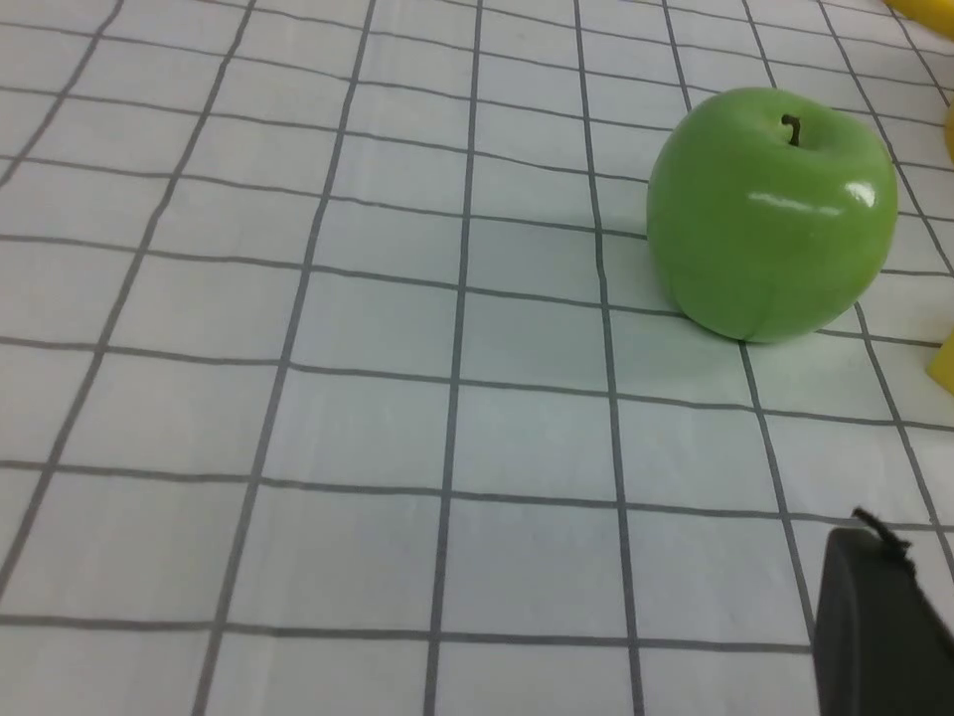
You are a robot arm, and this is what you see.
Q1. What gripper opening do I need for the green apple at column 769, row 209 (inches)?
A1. about 3.0 inches

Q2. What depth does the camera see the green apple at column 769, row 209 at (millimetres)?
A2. about 255 millimetres

